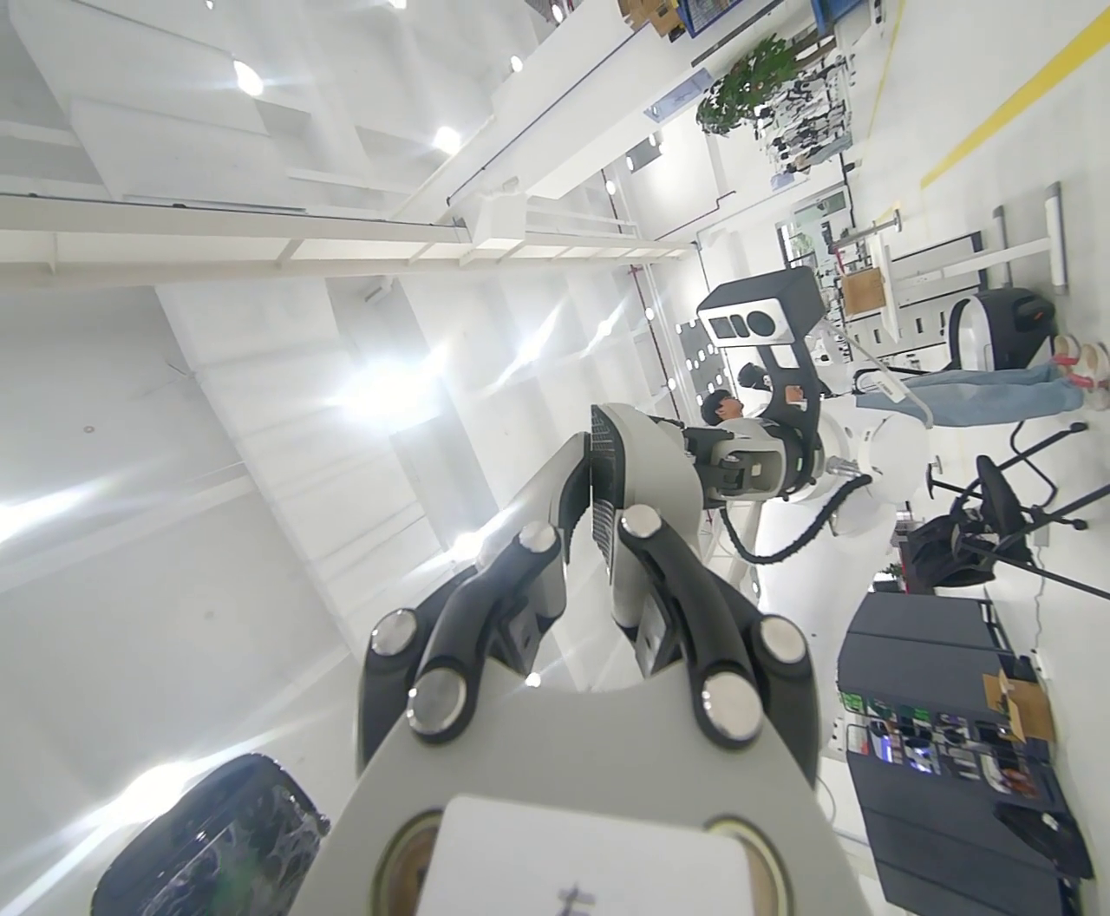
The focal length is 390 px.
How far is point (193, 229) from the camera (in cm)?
311.0
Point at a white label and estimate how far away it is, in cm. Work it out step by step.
Location: (503, 857)
Edges: (433, 856), (745, 856)
Size in the image = 745 - 433 = 312 px
Real size: about 3.7 cm
Distance = focal length * real size / size in the image = 390 * 3.7 / 312 = 4.6 cm
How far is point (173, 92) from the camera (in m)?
2.96
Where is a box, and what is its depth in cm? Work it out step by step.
Location: (865, 294)
Edges: (860, 270), (866, 312)
Size in the image = sqrt((866 - 860)^2 + (312 - 270)^2) = 42 px
Real size: about 25.4 cm
Distance = focal length * real size / size in the image = 390 * 25.4 / 42 = 235.9 cm
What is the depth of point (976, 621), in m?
3.62
